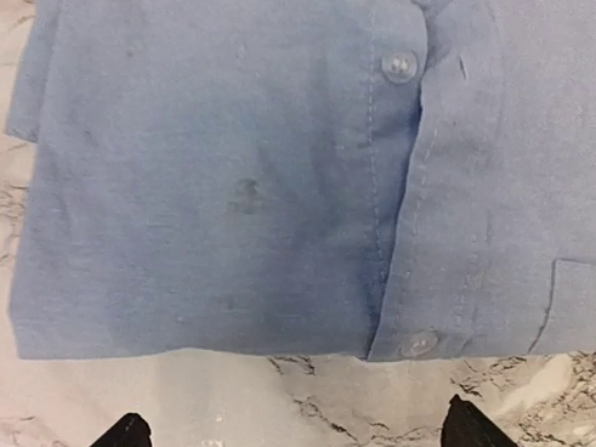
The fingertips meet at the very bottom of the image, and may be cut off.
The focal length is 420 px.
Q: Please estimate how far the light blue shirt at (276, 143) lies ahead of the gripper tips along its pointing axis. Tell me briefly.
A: 0.059m along the approach axis.
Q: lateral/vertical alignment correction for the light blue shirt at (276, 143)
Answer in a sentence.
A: 0.005m to the left and 0.056m up should do it.
